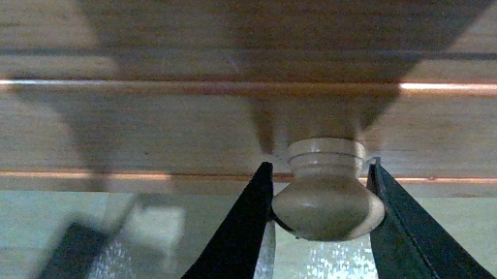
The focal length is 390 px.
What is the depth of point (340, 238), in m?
0.079
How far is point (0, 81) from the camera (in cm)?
7.0
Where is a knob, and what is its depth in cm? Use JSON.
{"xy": [326, 203], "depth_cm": 7.7}
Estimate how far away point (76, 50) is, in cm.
6.1
